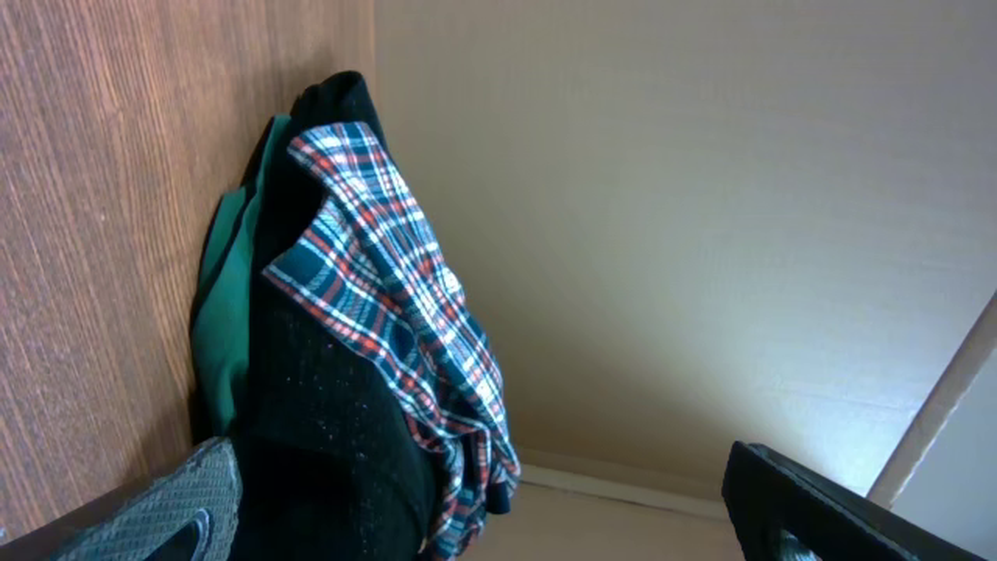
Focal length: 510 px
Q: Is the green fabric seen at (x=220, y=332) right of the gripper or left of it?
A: Left!
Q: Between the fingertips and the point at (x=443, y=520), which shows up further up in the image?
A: The fingertips are further up in the image.
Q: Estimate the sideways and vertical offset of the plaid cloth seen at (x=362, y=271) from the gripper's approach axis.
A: Move 8.5 cm to the left and 5.8 cm down.
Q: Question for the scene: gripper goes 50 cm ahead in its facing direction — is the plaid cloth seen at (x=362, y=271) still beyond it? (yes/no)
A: no
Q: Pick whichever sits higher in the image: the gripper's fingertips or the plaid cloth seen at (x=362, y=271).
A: The plaid cloth seen at (x=362, y=271) is higher in the image.
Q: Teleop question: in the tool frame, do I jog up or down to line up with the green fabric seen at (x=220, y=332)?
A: The gripper should go down.
